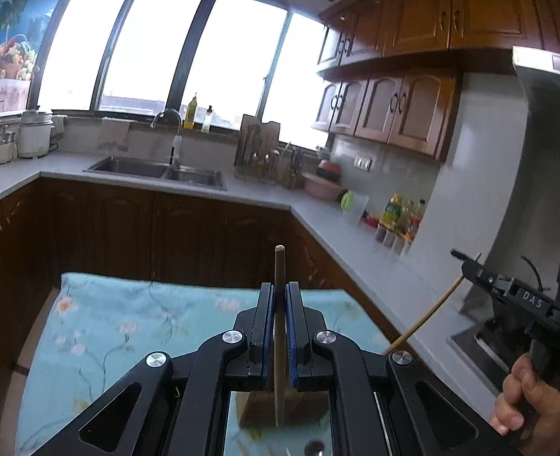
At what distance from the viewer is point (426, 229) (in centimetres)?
87.7

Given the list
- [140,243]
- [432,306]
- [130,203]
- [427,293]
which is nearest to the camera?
[432,306]

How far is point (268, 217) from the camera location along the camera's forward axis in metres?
1.332

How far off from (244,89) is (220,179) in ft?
2.577

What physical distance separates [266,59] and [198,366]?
6.752 ft

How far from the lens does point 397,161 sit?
4.390ft

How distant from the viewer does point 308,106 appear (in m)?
1.858

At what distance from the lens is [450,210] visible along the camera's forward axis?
777 millimetres

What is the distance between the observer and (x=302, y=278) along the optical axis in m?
1.119

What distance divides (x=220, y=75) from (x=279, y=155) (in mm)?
794

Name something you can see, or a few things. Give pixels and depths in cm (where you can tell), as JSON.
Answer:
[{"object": "wooden utensil holder", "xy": [257, 405], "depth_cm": 26.3}, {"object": "spoon", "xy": [315, 449]}]

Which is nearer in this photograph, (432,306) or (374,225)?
(432,306)

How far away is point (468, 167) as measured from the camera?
2.303 ft

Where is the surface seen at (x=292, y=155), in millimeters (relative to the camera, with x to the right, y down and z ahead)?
(84, -496, 1646)

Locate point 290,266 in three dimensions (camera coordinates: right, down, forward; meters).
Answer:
(0.054, 0.192, 1.244)

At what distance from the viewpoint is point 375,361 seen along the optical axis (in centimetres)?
6.9

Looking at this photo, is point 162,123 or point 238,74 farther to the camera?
point 238,74
